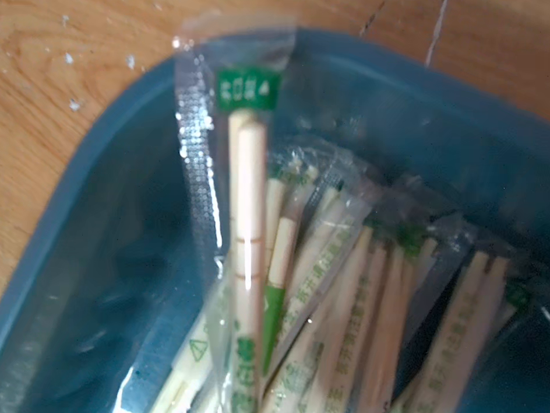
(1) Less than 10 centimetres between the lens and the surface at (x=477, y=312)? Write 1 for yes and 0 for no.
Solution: 0
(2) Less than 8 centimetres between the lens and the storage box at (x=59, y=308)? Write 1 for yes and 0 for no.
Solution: 0
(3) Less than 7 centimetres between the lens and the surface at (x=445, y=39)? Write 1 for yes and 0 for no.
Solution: 0
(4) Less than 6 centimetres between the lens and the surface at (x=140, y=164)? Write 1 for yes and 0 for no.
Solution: 0
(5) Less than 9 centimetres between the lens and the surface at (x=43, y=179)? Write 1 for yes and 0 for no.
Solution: 0
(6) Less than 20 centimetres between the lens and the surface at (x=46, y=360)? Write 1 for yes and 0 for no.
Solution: 1
